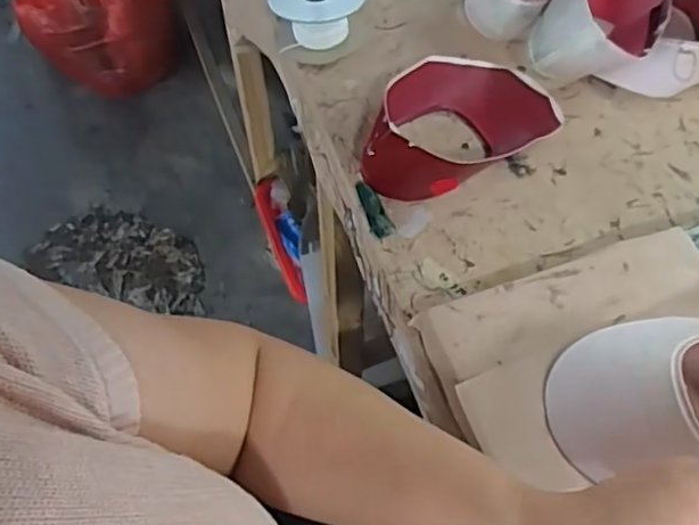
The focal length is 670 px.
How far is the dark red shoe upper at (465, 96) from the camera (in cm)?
57.1
